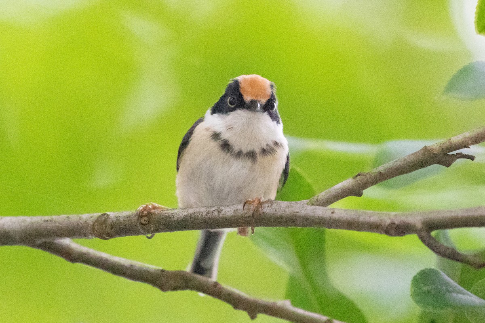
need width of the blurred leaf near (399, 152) 2.2cm
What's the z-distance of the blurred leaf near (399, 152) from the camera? 30.5cm
